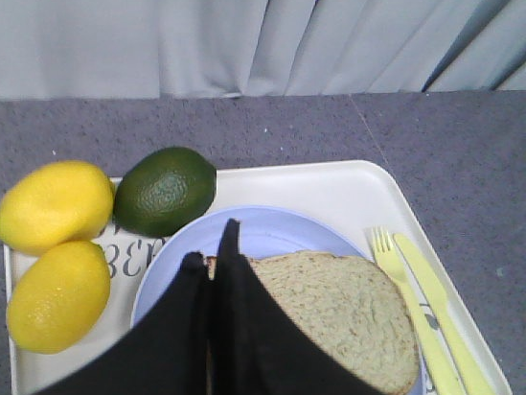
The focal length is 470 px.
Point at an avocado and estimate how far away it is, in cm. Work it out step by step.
Position in the image: (165, 190)
Opposite edges: (116, 224), (209, 163)
Span in the image = sqrt((209 - 116)^2 + (224 - 163)^2) = 111 px
Real span ≈ 8.8 cm
Depth = focal length * real span / span in the image = 470 * 8.8 / 111 = 37.3 cm
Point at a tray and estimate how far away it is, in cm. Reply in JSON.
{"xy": [345, 186], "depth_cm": 48.8}
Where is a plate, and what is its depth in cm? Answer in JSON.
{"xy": [286, 232], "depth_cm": 42.7}
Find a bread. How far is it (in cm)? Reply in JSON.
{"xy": [333, 312], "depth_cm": 32.7}
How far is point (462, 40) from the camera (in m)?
0.561
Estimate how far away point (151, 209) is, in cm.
35.3
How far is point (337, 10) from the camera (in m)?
0.447
